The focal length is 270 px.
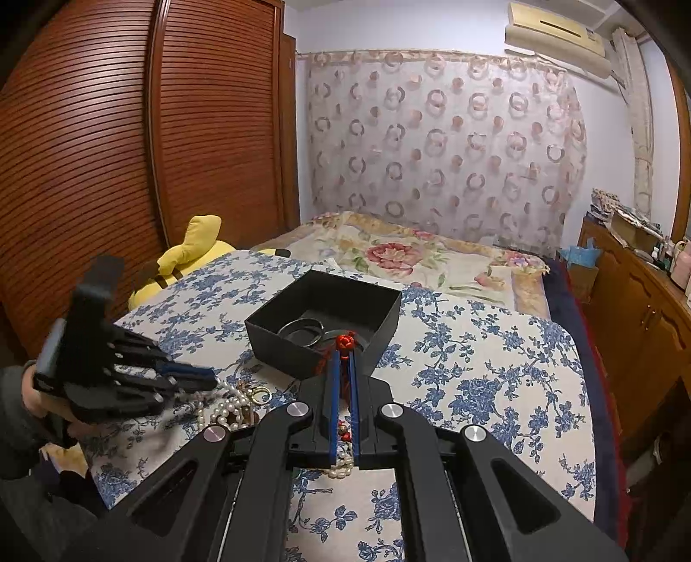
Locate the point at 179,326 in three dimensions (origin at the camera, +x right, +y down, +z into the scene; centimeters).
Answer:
(-24.4, 5.2, 33.8)

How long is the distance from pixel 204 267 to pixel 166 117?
0.674 m

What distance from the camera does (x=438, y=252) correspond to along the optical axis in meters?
1.222

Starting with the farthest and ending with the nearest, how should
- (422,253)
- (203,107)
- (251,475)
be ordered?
(422,253)
(203,107)
(251,475)

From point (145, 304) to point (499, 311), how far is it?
1.959 ft

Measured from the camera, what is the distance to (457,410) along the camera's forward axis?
22.6 cm

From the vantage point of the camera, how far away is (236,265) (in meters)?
0.502

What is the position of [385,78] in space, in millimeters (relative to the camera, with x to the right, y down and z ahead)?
(319, -1667, 1572)

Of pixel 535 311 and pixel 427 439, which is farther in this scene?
pixel 535 311

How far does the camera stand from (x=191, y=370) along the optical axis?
0.215 meters

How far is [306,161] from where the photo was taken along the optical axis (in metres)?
2.198

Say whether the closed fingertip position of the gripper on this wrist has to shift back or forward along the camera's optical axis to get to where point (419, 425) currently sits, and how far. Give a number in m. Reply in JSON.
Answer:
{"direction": "back", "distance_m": 0.058}

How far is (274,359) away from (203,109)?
1048 mm

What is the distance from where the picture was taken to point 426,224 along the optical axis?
6.769 ft

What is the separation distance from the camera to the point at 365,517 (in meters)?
0.146

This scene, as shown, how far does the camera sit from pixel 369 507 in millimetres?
153

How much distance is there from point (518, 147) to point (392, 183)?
3.518ft

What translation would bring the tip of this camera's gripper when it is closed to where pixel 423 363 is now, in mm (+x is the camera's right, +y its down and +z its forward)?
(88, 44, 155)

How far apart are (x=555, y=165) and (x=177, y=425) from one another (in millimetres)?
2303

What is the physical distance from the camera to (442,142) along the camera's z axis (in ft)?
5.516

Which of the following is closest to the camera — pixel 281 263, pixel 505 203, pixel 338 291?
pixel 338 291

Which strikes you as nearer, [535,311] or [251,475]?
[251,475]

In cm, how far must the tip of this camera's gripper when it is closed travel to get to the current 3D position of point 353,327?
21.0

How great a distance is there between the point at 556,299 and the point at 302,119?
229.6 cm

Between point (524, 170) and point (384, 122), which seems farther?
point (384, 122)

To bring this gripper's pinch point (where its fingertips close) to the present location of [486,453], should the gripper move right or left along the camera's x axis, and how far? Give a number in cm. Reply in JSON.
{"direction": "right", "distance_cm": 3.7}

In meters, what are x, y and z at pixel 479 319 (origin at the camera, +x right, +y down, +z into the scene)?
(0.194, 0.039, 0.346)
